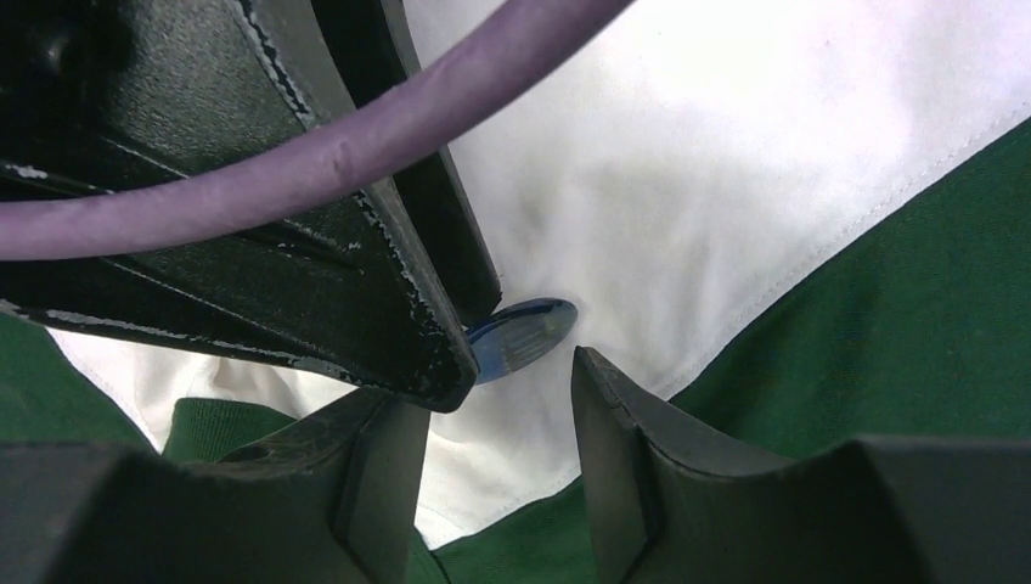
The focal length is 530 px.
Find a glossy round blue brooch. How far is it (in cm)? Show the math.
Position in the image: (524, 329)
Opposite edges: (509, 306), (533, 361)
Span in pixels = √((533 − 509)² + (361 − 306)²) = 60 px
Physical span ≈ 1.9 cm
Depth = focal length × physical span / span in pixels = 530 × 1.9 / 60 = 16.8 cm
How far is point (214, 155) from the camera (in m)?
0.078
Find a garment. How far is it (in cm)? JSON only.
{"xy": [688, 181], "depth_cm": 14.6}
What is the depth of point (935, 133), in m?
0.131
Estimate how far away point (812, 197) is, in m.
0.141
